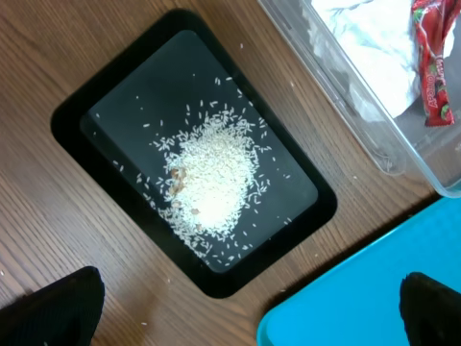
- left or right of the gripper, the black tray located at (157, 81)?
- Left.
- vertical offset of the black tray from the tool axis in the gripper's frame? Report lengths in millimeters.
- 14 mm up.
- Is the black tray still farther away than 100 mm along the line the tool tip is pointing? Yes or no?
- Yes.
